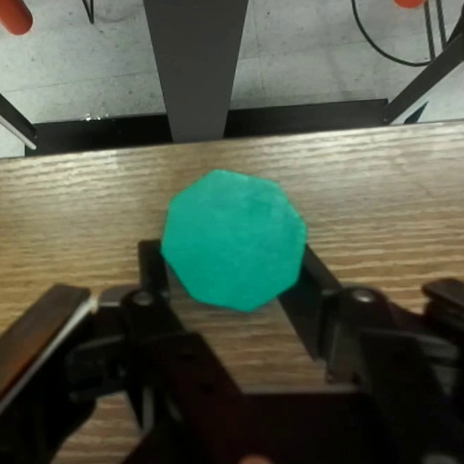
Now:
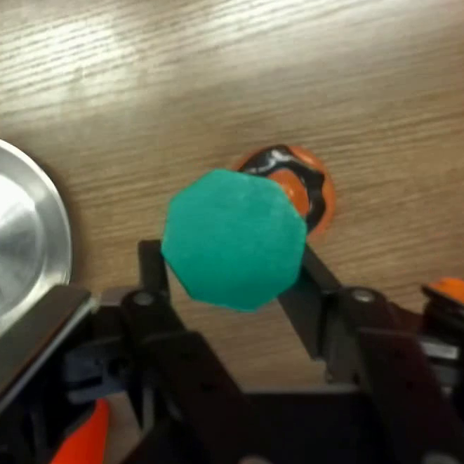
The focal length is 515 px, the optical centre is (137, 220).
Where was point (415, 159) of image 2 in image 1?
out of view
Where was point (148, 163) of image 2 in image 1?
out of view
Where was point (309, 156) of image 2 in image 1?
out of view
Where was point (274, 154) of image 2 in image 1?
out of view
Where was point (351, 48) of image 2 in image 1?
hidden
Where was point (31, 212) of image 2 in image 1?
out of view
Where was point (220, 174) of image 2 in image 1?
moved
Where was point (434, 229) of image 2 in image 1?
out of view
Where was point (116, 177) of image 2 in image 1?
out of view
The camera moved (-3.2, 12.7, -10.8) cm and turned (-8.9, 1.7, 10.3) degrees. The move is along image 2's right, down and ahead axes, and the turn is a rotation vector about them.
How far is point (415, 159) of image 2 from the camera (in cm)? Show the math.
In image 1: out of view, so can't triangulate
Depth ≈ 29.7 cm
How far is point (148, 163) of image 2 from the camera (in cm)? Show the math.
In image 1: out of view, so can't triangulate
Depth ≈ 31.3 cm
